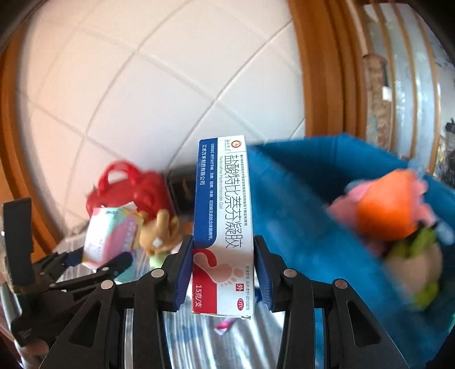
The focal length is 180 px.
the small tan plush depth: 419 mm
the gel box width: 37 mm
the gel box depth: 109 mm
